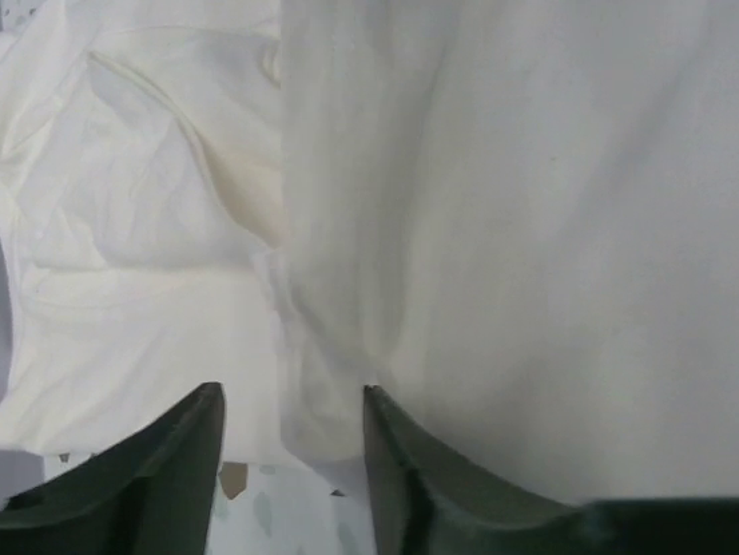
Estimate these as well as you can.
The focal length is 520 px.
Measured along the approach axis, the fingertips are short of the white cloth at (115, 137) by 15.1 centimetres.
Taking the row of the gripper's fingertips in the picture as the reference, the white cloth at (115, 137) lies above it.
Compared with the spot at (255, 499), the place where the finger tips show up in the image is higher.
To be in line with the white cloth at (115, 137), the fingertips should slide 9.1 centimetres to the left.
